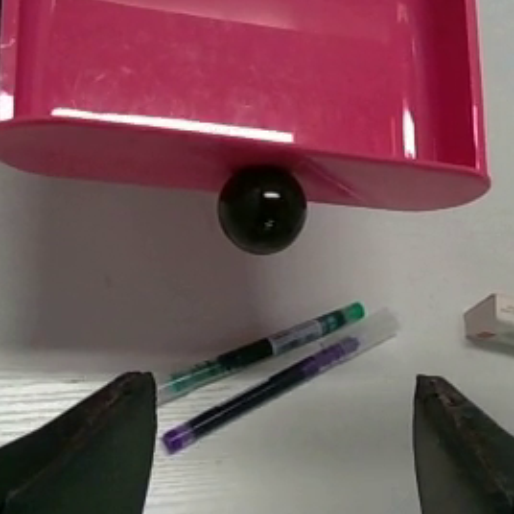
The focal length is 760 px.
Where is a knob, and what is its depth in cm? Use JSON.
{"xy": [259, 206], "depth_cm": 24.8}
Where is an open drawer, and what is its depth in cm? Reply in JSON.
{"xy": [246, 50], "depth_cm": 28.6}
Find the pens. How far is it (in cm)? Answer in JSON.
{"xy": [263, 351], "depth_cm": 37.2}
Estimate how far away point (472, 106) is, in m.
0.28
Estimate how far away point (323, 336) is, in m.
0.39
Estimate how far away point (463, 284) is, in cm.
44.3
